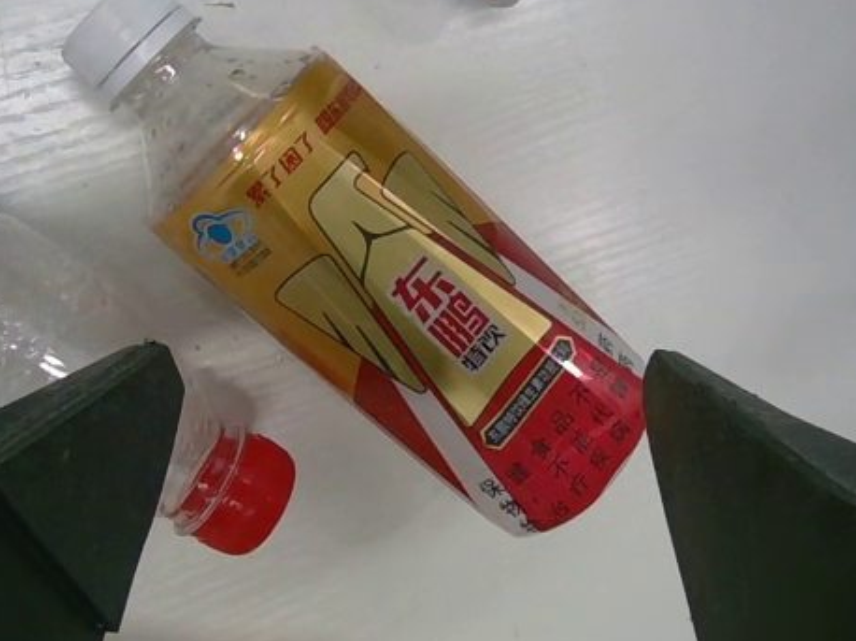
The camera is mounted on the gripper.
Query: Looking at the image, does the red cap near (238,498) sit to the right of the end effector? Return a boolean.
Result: false
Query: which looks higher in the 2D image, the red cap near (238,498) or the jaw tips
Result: the jaw tips
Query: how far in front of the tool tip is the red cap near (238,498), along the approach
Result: about 0.006 metres
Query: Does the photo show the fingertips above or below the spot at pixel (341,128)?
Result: below
